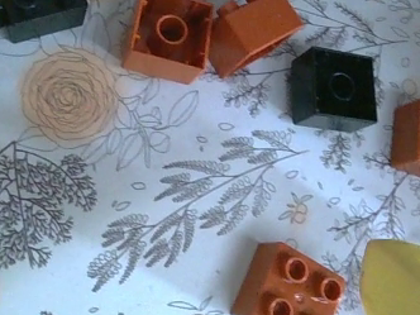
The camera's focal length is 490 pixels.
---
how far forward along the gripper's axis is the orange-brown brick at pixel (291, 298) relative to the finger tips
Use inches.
2.4 in
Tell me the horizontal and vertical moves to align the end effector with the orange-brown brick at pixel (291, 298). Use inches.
1.7 in right, 3.1 in down
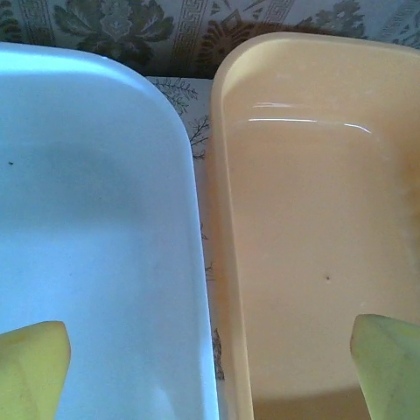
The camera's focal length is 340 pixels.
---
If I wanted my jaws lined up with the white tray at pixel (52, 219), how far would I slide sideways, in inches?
3.3 in left
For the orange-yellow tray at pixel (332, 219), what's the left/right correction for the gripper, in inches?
3.2 in right
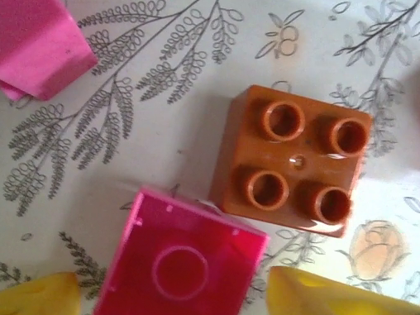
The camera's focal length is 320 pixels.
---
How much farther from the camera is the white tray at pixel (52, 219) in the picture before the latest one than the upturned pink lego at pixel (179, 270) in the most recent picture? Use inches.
4.3 in
